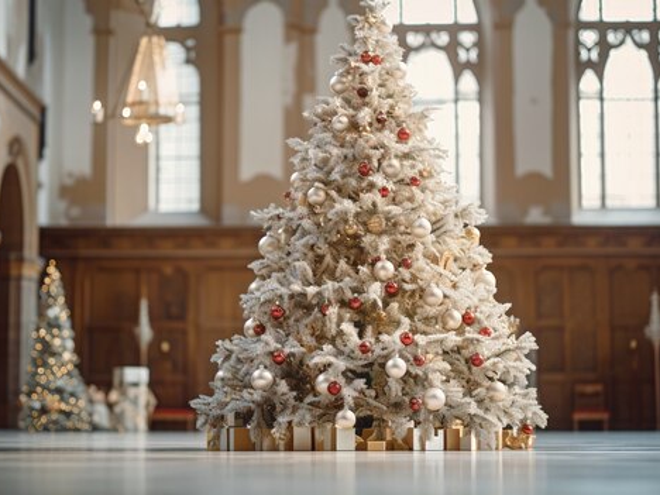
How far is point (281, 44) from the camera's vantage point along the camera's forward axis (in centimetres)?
2463

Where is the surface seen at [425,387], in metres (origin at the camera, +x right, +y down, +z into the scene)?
(0.58, 0.86, 9.71)

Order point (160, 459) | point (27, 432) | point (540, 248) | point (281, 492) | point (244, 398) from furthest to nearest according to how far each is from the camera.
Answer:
1. point (540, 248)
2. point (27, 432)
3. point (244, 398)
4. point (160, 459)
5. point (281, 492)

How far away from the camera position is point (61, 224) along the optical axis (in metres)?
24.4

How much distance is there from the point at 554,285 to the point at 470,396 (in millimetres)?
14308

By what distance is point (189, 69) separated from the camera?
2509 cm

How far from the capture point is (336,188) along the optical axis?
408 inches

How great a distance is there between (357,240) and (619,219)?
15032 mm

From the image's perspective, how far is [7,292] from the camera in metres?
22.4

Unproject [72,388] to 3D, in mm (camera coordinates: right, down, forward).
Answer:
(-3493, 1914, 21398)

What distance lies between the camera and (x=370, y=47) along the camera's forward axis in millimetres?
10715

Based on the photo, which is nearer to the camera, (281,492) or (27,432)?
(281,492)

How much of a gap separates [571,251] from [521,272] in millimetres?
842

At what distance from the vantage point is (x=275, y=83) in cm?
2454

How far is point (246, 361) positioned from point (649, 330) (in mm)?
14526

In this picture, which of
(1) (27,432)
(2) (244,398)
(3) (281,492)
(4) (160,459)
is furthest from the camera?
(1) (27,432)

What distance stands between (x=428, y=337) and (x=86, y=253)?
49.4 feet

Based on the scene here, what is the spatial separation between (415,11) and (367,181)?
15.5 metres

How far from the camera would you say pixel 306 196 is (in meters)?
10.3

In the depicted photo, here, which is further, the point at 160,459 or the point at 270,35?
the point at 270,35

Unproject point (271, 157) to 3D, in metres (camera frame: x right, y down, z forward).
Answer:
(-0.91, -1.40, 24.48)

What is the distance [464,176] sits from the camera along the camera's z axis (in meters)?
25.0
